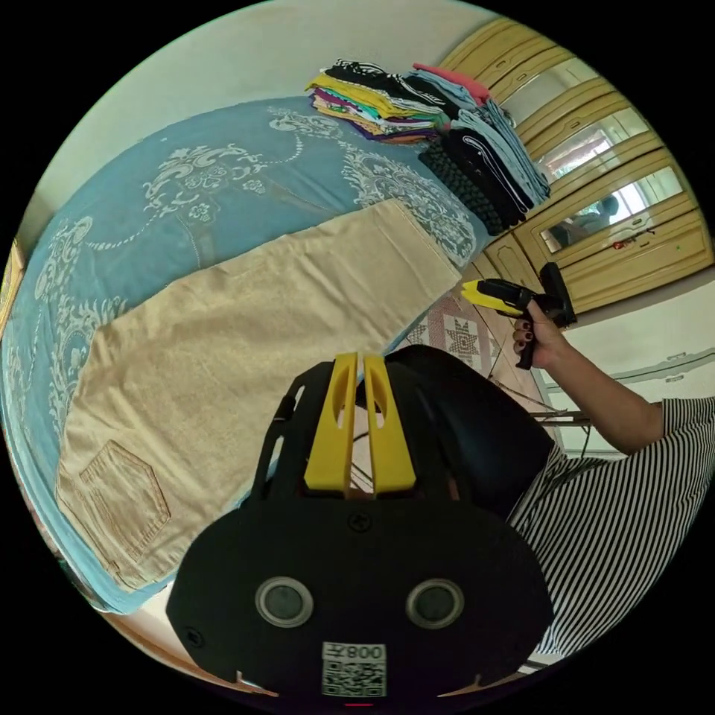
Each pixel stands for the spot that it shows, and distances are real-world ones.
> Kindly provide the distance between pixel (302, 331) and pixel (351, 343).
0.115 m
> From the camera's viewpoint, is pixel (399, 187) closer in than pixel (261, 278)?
No
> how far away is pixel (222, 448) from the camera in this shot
0.352 m
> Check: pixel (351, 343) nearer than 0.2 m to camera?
No
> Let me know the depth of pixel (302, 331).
0.452 m
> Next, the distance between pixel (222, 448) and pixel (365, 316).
0.446 m
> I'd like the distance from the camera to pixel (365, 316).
0.513 m
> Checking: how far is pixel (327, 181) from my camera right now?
0.588 m
